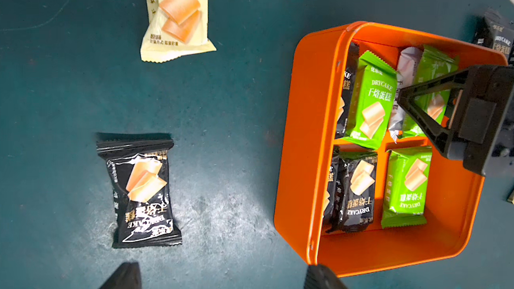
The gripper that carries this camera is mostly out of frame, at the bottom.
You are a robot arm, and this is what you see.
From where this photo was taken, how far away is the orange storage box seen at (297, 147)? Approximately 218 millimetres.
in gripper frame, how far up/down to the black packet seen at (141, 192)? Down by 34 millimetres.
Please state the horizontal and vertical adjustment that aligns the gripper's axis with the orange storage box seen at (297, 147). Right by 59 millimetres, down by 21 millimetres.
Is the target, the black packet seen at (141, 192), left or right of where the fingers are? Left.
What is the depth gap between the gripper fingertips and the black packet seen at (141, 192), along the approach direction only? Approximately 90 millimetres.
